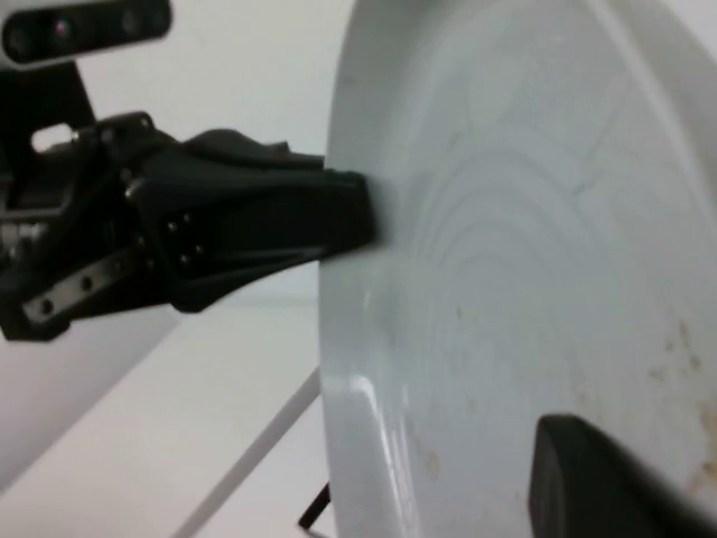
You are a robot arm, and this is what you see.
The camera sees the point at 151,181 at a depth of 21.4 centimetres.
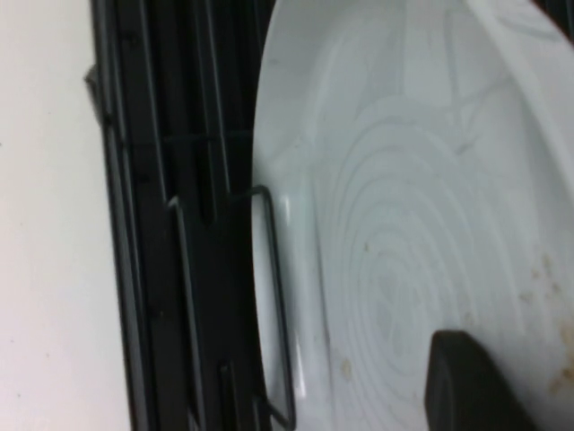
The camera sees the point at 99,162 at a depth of 26.9 centimetres.
